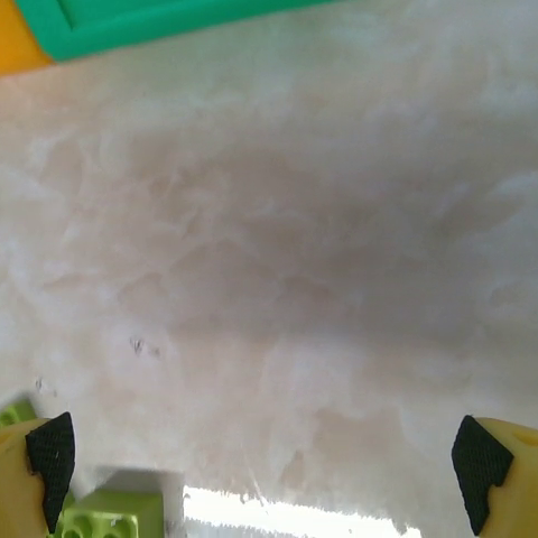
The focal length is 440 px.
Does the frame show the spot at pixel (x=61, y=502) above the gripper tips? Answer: no
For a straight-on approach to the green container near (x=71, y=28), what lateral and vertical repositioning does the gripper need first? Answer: 6.8 cm left / 8.4 cm up
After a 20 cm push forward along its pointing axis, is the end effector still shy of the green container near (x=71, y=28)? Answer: no
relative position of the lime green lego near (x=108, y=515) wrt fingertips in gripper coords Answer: 5.7 cm left / 8.1 cm down / 4.0 cm forward
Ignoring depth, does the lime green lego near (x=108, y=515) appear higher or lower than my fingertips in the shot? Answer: lower
